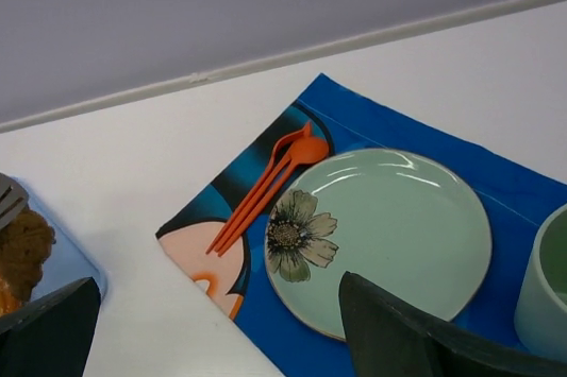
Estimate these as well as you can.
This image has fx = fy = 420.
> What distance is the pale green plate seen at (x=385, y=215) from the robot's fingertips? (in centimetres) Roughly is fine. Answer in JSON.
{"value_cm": 30}
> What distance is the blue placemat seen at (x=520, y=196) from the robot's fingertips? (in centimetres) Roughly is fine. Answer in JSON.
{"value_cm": 35}
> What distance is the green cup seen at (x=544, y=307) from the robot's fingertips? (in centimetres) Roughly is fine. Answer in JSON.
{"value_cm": 21}
